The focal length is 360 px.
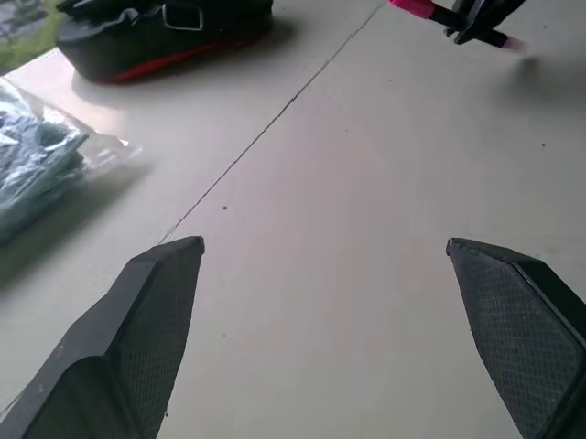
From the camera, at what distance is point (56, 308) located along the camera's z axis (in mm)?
189

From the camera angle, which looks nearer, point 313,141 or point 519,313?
point 519,313

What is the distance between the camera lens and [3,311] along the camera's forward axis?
0.191 metres

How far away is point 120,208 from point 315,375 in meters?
0.165

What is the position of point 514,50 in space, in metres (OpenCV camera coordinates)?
(0.181, -0.140, 0.292)

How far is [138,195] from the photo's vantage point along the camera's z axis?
239mm

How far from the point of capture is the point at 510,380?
7.3 centimetres

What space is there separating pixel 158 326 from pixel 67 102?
34.1 centimetres

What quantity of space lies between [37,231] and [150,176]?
0.077 meters

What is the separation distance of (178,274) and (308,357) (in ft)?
0.303

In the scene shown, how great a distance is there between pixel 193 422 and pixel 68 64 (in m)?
0.387

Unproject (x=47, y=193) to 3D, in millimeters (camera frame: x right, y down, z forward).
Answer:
(-150, -17, 217)

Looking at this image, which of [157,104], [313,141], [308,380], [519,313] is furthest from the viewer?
[157,104]

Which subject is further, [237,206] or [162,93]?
[162,93]

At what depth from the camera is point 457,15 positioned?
258mm

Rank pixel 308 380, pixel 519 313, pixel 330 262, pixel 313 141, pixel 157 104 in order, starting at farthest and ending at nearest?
pixel 157 104
pixel 313 141
pixel 330 262
pixel 308 380
pixel 519 313

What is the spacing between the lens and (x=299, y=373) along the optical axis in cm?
15.1

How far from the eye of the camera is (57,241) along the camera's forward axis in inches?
8.67

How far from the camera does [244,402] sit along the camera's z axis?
146 mm

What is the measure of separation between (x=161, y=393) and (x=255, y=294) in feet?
0.353

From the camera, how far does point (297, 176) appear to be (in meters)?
0.231

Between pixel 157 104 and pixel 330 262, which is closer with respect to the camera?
pixel 330 262

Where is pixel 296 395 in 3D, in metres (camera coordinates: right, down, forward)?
(0.001, 0.071, 0.145)
